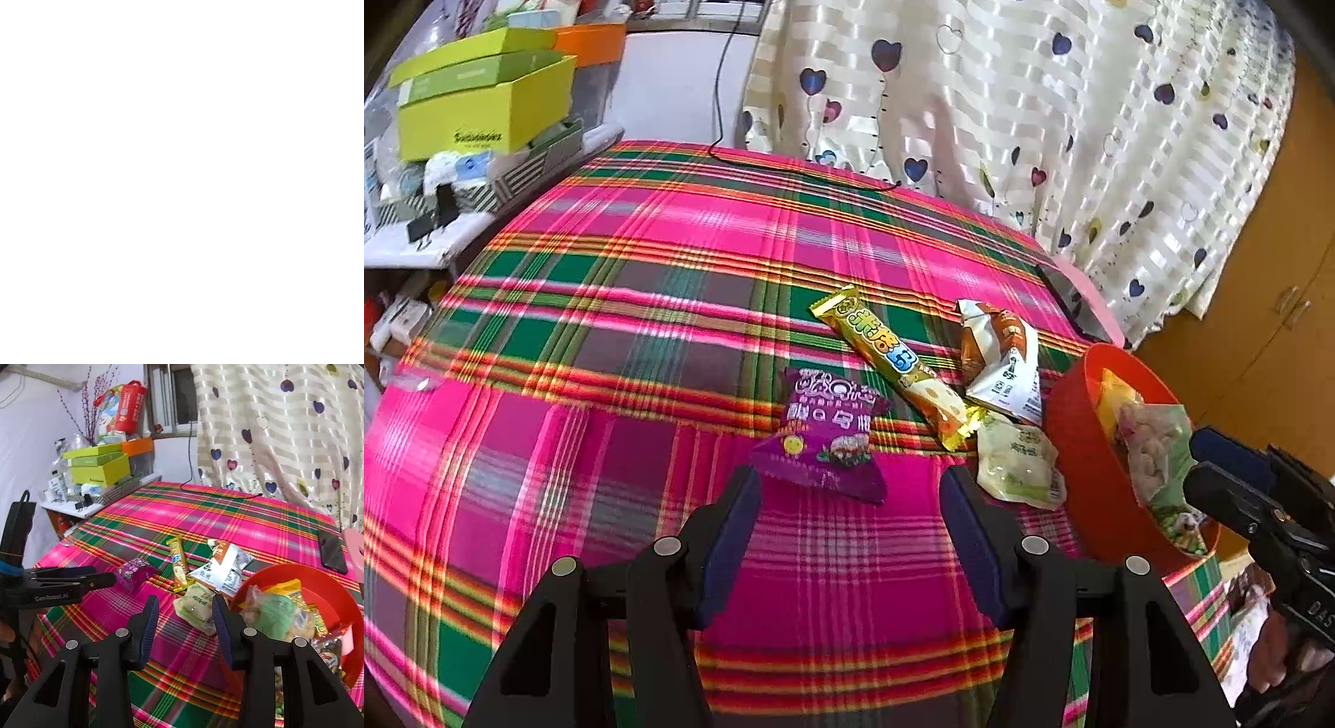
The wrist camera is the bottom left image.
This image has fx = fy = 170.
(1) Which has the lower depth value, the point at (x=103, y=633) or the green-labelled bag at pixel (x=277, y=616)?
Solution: The closer one is the green-labelled bag at pixel (x=277, y=616).
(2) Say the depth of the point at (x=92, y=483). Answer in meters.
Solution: It's about 0.616 m away.
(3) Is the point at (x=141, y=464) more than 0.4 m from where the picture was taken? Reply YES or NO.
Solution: YES
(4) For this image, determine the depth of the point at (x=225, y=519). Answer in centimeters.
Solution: About 43.9 cm from the camera.
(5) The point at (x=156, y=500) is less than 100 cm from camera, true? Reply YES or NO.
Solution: YES
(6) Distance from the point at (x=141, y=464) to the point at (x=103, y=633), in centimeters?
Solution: Estimated: 81.3 cm.
